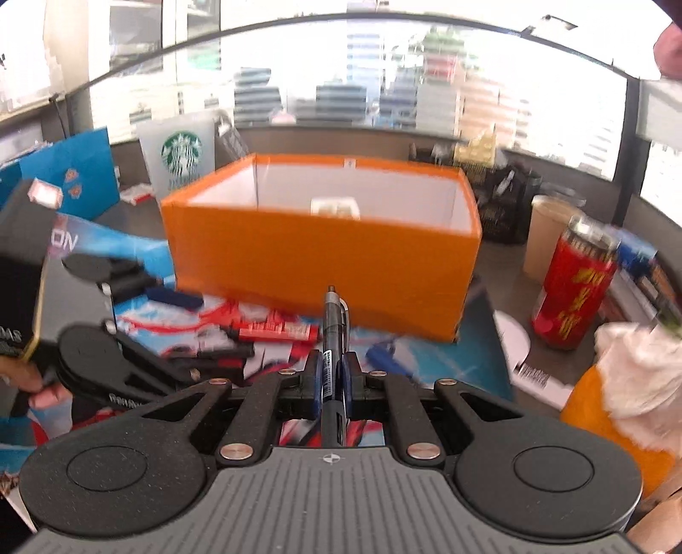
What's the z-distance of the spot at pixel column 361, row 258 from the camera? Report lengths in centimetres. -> Approximately 24.2 centimeters
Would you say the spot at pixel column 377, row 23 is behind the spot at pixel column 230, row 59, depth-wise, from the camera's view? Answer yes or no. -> No
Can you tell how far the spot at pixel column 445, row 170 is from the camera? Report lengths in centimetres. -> Approximately 36.4 centimeters
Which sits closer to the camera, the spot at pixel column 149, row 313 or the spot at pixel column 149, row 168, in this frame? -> The spot at pixel column 149, row 313
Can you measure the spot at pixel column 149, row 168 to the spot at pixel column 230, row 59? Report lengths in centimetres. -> Approximately 27.9 centimeters
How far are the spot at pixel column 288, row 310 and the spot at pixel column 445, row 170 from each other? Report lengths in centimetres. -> Approximately 25.7 centimeters
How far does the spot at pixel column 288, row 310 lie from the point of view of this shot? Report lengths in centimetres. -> Approximately 29.8 centimeters
